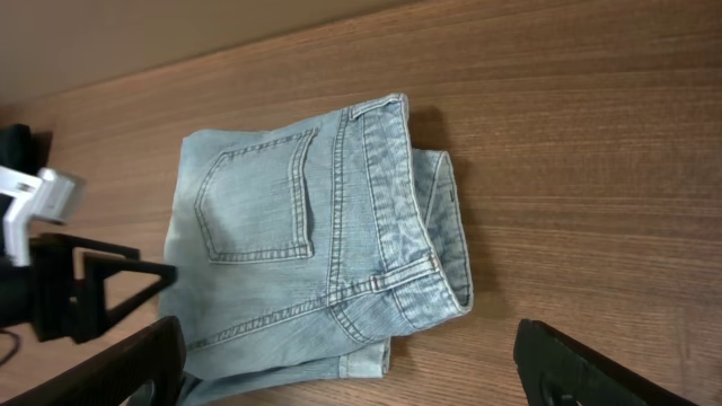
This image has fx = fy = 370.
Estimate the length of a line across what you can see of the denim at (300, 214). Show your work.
Real size ≈ 23.4 cm
Opposite edges: (284, 127), (332, 377)
Size in pixels = √((332 - 284)² + (377 - 127)²) = 255 px
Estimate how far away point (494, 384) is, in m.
0.254
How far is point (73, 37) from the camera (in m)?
0.489
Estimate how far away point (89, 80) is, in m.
0.598
